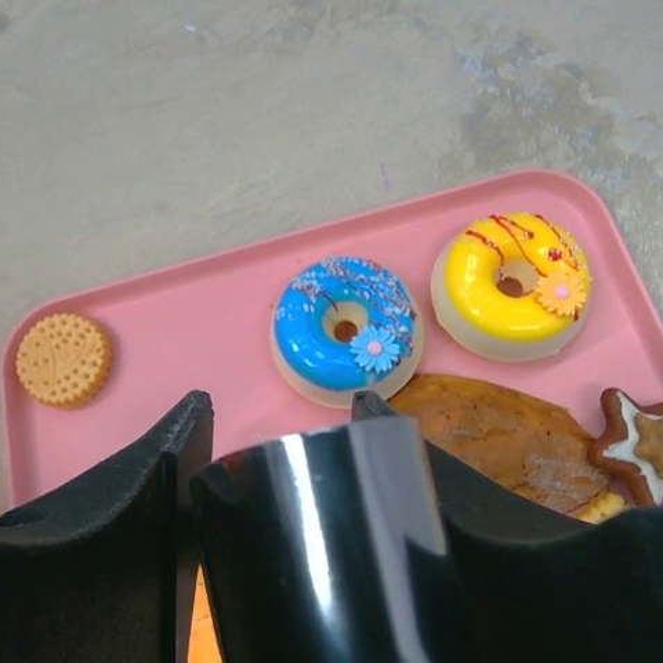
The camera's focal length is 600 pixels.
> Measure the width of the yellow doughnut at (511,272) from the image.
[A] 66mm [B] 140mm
A
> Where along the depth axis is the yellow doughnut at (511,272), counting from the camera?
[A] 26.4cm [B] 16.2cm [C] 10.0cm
A
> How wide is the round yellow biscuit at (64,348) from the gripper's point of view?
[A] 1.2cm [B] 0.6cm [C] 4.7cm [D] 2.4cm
C
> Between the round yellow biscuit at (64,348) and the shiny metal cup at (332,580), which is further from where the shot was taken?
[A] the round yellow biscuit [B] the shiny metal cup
A
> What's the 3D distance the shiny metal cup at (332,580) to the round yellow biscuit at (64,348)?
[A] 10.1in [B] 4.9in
A
